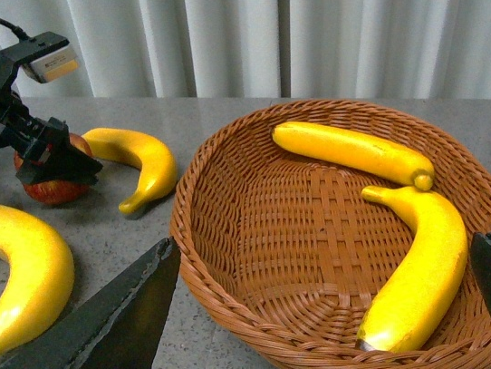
I'm trying to aim at the wicker basket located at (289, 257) — tell me the sideways and up/down shift.
(A) left 5 millimeters; up 144 millimeters (B) left 5 millimeters; down 144 millimeters
Answer:
(B)
Would you say the red-and-yellow apple is left or right of the gripper?
(A) right (B) left
Answer:
(B)
Would moving the gripper 110 millimeters in its pointing direction leave it still before the red-and-yellow apple?
(A) No (B) Yes
Answer:
(B)
How much reach is still needed along the approach axis to get level with the wicker basket?
(A) 221 millimeters (B) 140 millimeters
Answer:
(B)
